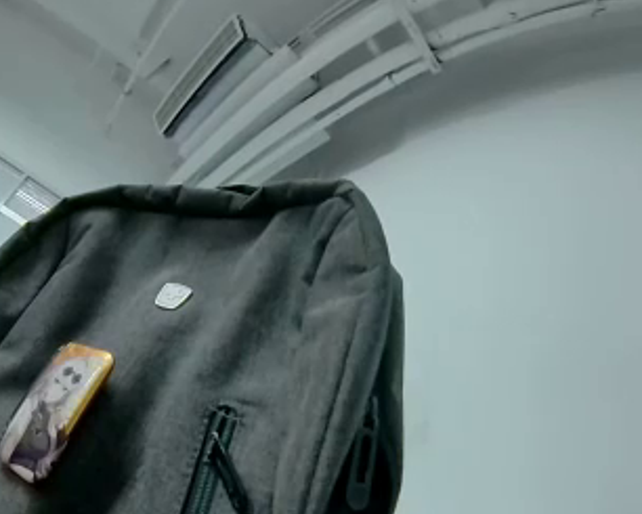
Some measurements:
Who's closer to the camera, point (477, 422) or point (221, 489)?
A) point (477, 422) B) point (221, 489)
B)
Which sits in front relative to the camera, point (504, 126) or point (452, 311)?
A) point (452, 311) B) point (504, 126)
A)
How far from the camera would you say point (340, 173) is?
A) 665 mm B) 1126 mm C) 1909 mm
C)
